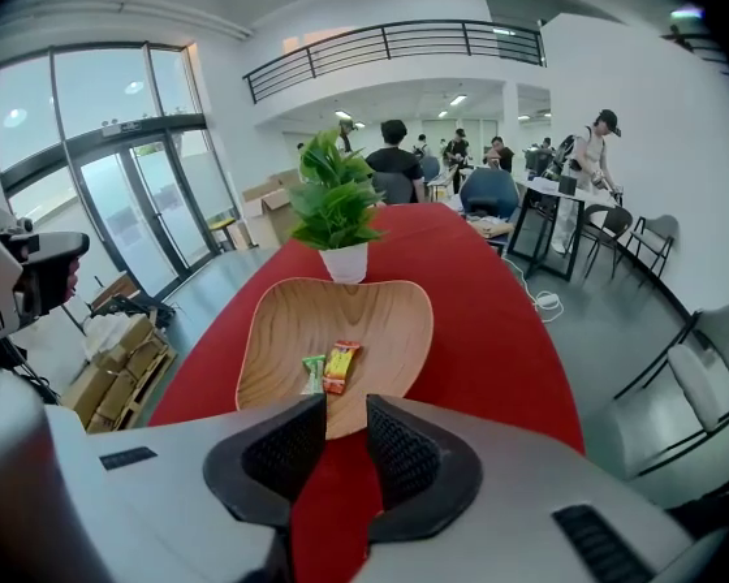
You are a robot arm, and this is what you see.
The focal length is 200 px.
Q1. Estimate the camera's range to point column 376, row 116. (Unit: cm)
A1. 428.1 cm

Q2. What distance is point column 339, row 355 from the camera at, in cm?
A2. 27.2 cm

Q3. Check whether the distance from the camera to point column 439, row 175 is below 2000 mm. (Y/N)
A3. N

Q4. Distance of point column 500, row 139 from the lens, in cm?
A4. 236.3 cm

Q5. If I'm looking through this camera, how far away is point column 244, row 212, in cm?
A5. 251.7 cm

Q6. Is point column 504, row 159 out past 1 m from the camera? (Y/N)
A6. Y

